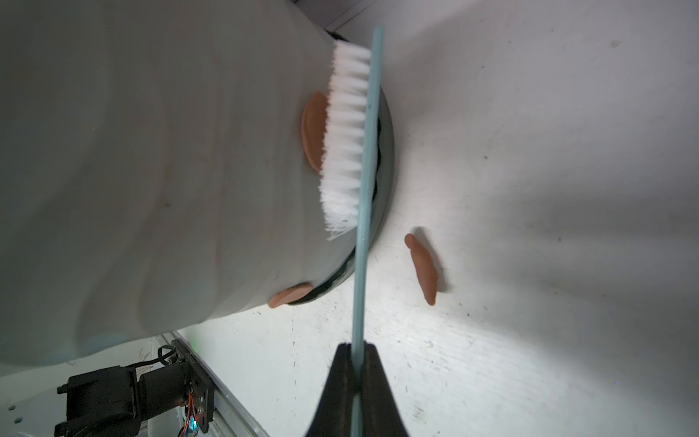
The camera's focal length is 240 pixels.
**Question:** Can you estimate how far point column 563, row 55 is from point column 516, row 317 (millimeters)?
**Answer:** They're about 121mm apart.

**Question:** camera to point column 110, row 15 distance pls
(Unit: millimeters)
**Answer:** Roughly 60mm from the viewpoint.

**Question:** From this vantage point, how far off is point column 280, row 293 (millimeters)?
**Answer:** I'd estimate 139mm.

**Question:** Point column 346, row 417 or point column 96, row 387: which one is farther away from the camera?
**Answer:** Point column 96, row 387 is the more distant one.

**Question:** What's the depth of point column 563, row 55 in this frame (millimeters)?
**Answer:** About 117mm.

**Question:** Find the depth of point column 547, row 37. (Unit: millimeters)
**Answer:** Approximately 121mm.

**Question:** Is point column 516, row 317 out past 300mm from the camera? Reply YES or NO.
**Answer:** NO

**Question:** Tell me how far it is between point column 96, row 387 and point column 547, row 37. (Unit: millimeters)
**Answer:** About 577mm.

